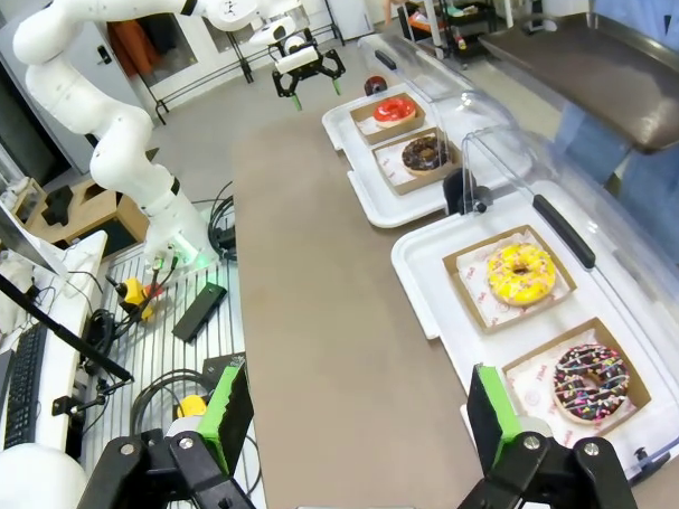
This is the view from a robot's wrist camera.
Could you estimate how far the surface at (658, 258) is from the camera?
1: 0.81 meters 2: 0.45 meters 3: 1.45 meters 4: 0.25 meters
2
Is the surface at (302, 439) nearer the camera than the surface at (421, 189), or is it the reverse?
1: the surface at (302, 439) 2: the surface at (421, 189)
1
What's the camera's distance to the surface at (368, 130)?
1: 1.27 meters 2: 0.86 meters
2
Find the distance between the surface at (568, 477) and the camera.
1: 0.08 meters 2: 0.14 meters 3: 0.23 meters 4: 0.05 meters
1
